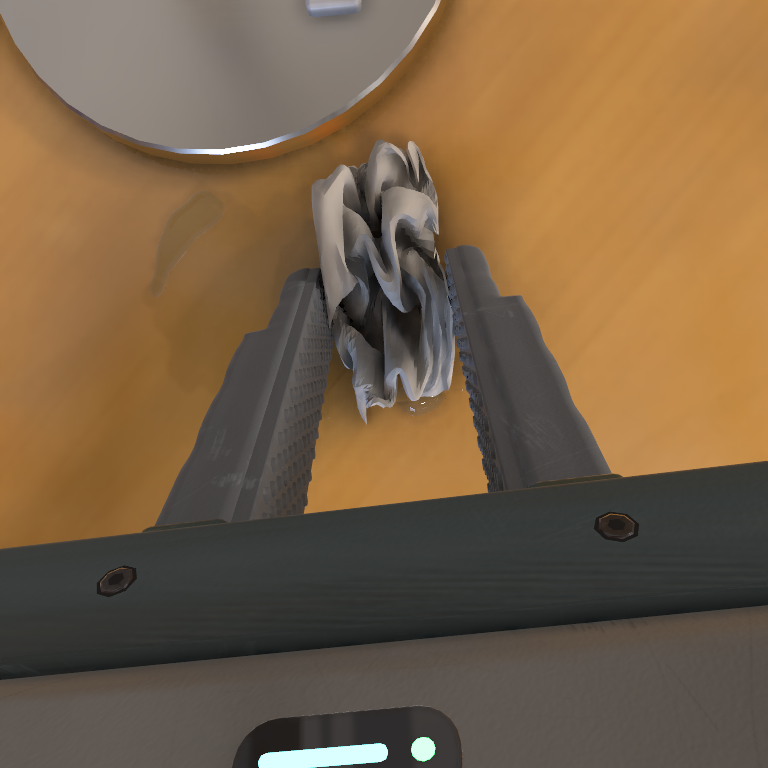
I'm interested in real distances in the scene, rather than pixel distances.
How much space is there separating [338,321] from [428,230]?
42mm

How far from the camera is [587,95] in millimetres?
214

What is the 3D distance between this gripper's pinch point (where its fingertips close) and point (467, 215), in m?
0.041

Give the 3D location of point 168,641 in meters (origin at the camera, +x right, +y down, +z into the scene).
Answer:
(-0.023, 0.027, 0.067)

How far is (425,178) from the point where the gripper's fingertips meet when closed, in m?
0.041

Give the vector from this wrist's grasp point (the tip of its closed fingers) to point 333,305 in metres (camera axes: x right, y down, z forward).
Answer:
(-0.017, 0.006, -0.013)

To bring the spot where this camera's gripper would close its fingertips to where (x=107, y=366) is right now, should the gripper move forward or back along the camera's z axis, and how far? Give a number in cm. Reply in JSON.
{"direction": "forward", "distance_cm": 2.4}

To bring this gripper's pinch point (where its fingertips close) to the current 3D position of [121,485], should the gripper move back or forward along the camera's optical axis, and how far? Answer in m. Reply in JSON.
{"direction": "forward", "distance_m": 0.023}

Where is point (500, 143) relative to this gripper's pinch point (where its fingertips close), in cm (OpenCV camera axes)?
(3.8, -5.2, 1.1)

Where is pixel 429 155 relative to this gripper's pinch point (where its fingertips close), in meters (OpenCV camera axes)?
(0.014, -0.049, 0.013)

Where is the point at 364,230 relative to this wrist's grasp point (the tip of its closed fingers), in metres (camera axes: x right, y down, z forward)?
(-0.007, -0.017, -0.014)

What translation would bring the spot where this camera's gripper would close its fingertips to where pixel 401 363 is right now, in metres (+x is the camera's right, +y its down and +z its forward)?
(0.004, 0.023, -0.013)

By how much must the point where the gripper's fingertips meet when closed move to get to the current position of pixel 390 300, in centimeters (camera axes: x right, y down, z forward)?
(0.1, 0.4, -0.8)

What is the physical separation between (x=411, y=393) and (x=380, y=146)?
0.075 m

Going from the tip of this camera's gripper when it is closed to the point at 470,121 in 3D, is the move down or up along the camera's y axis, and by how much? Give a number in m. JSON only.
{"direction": "up", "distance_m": 0.060}

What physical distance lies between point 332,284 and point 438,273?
3.8 cm

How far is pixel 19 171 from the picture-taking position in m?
0.234

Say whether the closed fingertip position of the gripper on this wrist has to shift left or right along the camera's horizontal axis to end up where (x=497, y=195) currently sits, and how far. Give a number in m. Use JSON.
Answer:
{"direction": "right", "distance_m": 0.037}

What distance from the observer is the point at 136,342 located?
0.752 ft

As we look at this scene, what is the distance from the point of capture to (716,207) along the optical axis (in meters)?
0.210
